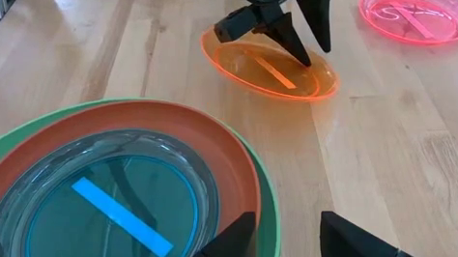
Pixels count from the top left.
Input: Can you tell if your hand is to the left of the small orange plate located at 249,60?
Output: No.
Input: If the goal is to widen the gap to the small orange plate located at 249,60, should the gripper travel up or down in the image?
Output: Down.
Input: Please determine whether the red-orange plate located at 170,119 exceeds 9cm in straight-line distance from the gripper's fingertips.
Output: Yes.
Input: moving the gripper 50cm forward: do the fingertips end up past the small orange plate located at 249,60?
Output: Yes.
